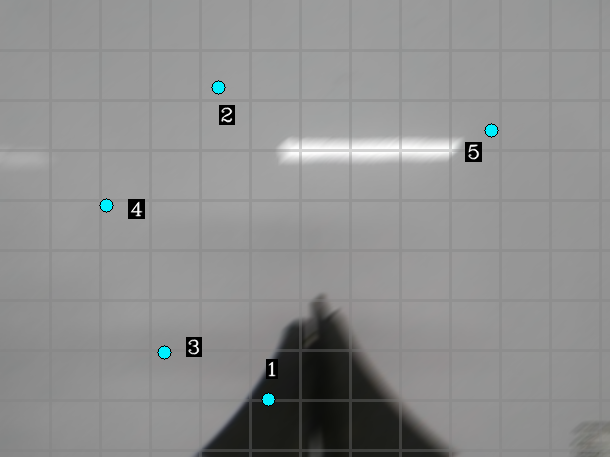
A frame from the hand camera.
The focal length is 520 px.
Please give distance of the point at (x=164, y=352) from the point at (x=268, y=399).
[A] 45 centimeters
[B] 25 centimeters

B

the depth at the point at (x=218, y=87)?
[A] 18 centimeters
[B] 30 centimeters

B

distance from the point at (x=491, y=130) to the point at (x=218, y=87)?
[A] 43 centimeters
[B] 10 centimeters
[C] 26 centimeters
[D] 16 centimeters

D

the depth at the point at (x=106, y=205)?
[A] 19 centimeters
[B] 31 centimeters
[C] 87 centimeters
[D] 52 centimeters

B

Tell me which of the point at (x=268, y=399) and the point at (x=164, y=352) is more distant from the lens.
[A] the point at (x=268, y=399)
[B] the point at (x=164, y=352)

B

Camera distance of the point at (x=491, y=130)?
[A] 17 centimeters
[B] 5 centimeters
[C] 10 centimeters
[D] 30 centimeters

D

